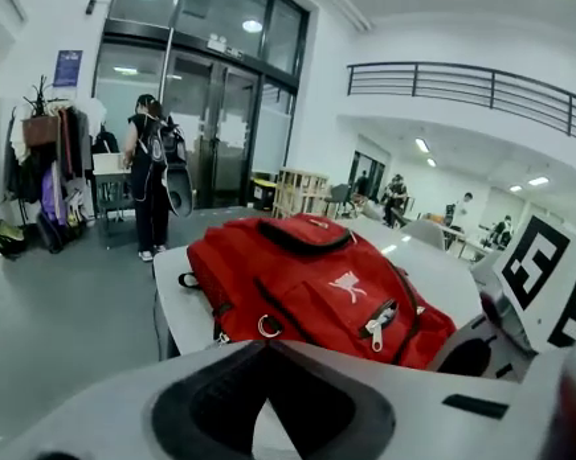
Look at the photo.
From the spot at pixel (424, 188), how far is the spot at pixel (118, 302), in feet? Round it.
~22 ft
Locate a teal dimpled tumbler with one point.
I can't answer that: there isn't a teal dimpled tumbler in the photo.
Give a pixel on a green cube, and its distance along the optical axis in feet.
I can't find the green cube in this picture.
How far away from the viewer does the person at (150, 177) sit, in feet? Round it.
Approximately 4 ft.
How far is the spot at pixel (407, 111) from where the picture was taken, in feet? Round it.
Estimated at 11 ft.
